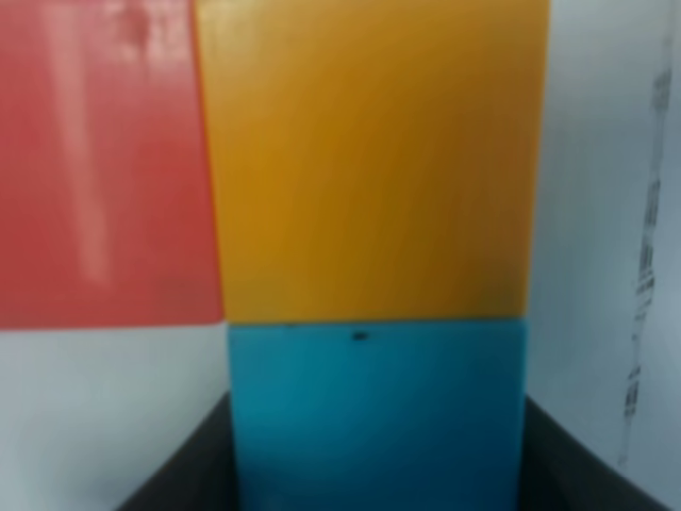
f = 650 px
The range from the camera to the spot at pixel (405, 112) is 0.08 m.
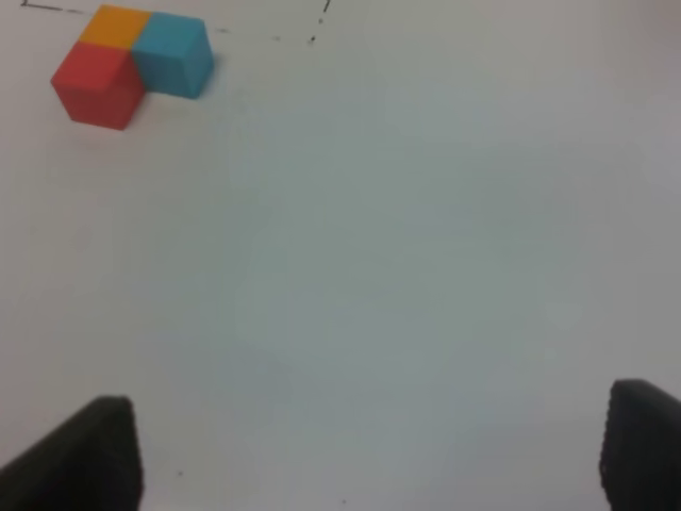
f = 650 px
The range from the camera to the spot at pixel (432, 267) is 0.40 m.
